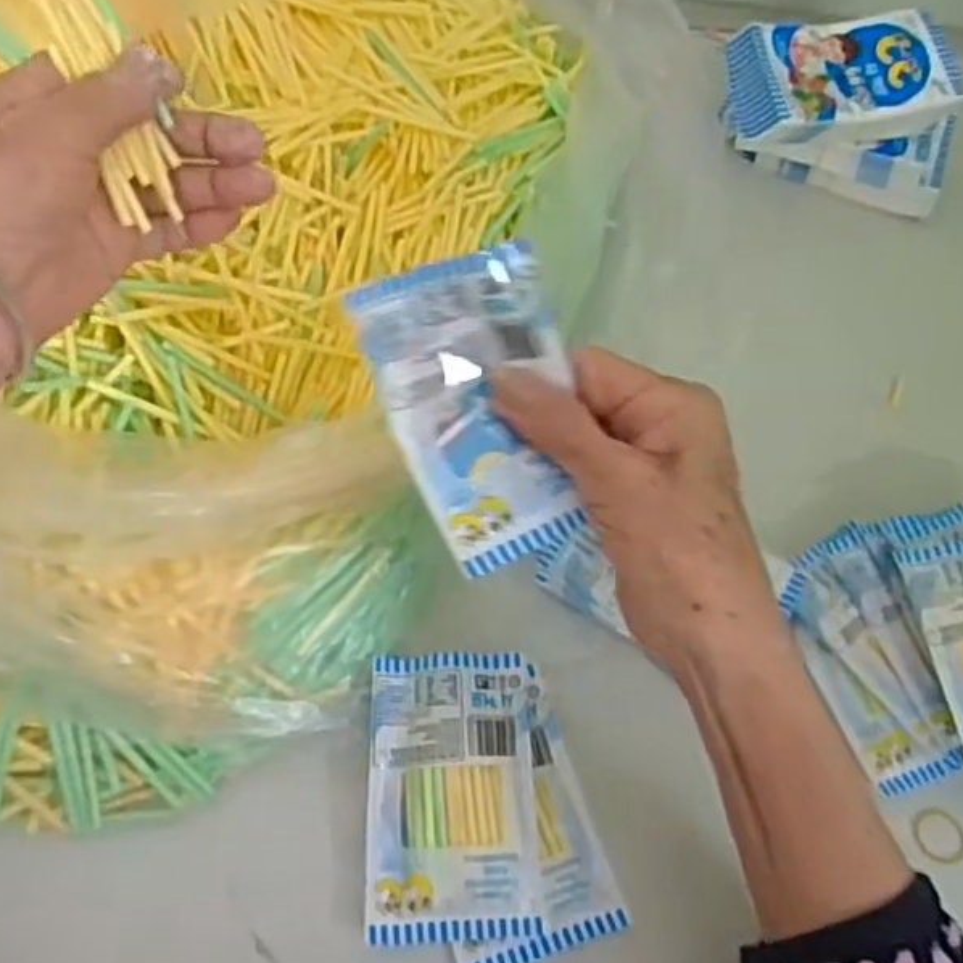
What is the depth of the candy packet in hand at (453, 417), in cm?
34.1
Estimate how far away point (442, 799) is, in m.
0.386
